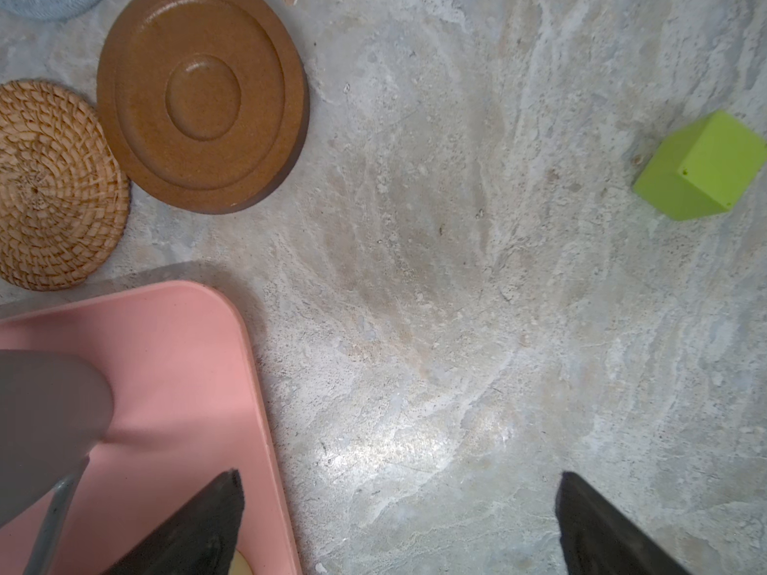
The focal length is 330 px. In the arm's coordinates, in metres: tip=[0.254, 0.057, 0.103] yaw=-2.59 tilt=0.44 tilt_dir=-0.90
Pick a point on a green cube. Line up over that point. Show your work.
Green cube: pixel (707, 161)
Spot straight below the gripper: (405, 387)
Offset right in the image ≈ 0.131 m
Offset up in the image ≈ 0.105 m
Image right, in the arm's axes = (cos(yaw), sin(yaw)) = (cos(-2.59), sin(-2.59)) = (-0.852, -0.524)
Image up, in the arm's axes = (-sin(yaw), cos(yaw)) = (0.524, -0.852)
Move = offset right · image right + offset up · image up = 0.131 · (-0.852, -0.524) + 0.105 · (0.524, -0.852) = (-0.057, -0.158) m
New position = tip + move = (0.254, 0.057) + (-0.057, -0.158) = (0.197, -0.101) m
Length of the move = √((-0.057)² + (-0.158)²) = 0.168 m
Lined up to begin with (within 0.02 m)? 0.168 ≥ 0.02, so no
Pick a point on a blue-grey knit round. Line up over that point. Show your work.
Blue-grey knit round: pixel (33, 8)
Spot straight below the gripper: (405, 387)
Offset right in the image ≈ -0.201 m
Offset up in the image ≈ 0.194 m
Image right, in the arm's axes = (cos(yaw), sin(yaw)) = (cos(-2.59), sin(-2.59)) = (-0.852, -0.524)
Image up, in the arm's axes = (-sin(yaw), cos(yaw)) = (0.524, -0.852)
Move = offset right · image right + offset up · image up = -0.201 · (-0.852, -0.524) + 0.194 · (0.524, -0.852) = (0.273, -0.060) m
New position = tip + move = (0.254, 0.057) + (0.273, -0.060) = (0.527, -0.003) m
Length of the move = √(0.273² + (-0.060)²) = 0.280 m
Lined up to begin with (within 0.02 m)? 0.280 ≥ 0.02, so no
